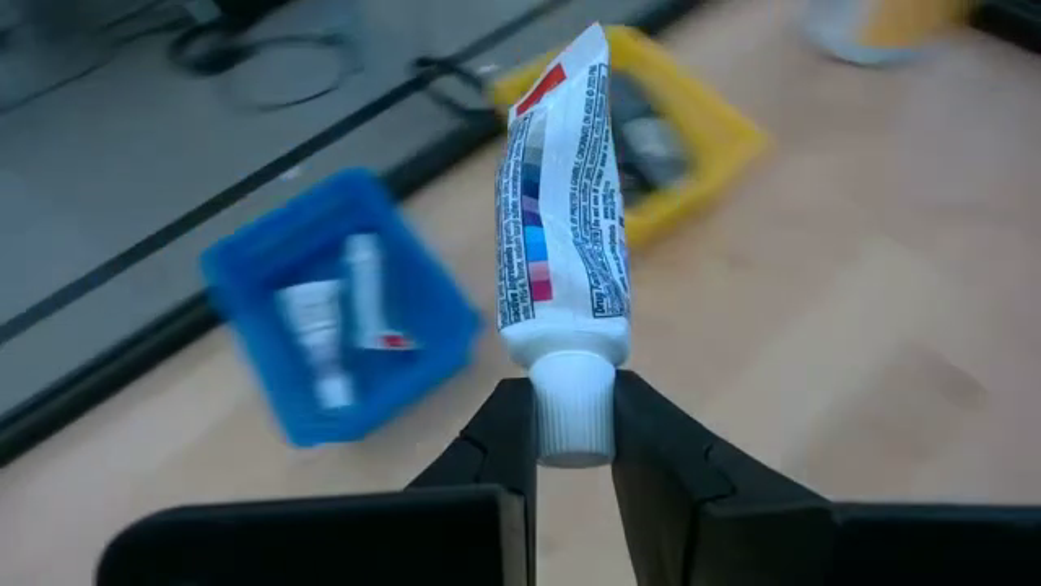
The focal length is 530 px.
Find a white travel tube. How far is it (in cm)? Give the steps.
Pixel: (560, 212)
Endpoints: (497, 247), (626, 245)
Size in pixels = sqrt((626 - 497)**2 + (247 - 245)**2) = 129 px
Actual size ~ 2.8 cm
Depth = focal length * actual size / size in pixels = 530 * 2.8 / 129 = 11.5 cm
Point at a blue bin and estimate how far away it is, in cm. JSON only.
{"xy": [261, 267], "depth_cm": 34.6}
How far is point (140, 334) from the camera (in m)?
0.35
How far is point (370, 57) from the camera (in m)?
1.86
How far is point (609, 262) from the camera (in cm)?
11.0
